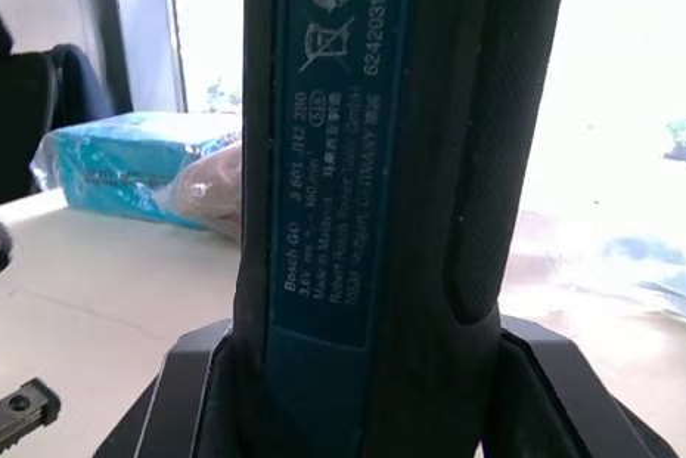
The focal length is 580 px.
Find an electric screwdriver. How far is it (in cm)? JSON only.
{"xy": [396, 73], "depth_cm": 5.7}
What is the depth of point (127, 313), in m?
0.41
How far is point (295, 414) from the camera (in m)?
0.07
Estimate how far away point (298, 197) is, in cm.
6.4
